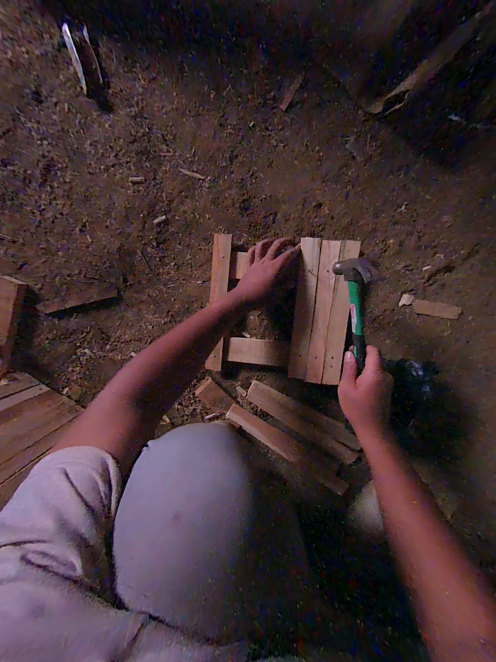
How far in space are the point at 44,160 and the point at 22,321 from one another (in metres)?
0.349

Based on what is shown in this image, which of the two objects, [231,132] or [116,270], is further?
[116,270]

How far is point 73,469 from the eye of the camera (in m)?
0.197

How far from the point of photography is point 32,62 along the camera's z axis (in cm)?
45.6

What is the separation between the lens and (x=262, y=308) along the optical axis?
513mm

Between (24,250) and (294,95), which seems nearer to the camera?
(294,95)

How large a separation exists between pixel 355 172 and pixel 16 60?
698 millimetres

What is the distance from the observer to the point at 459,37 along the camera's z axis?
13.29 inches

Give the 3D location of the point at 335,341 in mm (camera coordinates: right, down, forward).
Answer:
(182, 22, 483)

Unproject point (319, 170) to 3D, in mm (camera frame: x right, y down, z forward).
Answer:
(138, -310, 449)

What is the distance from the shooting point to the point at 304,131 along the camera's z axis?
0.435 m

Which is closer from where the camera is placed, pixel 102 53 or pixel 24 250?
pixel 102 53

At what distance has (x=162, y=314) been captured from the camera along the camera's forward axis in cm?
53.7

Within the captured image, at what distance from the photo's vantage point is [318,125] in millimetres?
429

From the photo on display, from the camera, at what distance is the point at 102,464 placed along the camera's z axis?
0.200m

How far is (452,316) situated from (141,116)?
738mm

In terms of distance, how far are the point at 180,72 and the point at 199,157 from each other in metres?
0.141

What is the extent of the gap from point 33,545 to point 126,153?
0.612 m

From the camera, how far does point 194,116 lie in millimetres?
453

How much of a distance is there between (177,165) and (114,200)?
15.2 centimetres

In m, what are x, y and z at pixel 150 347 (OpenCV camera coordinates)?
(-0.140, 0.024, 0.334)
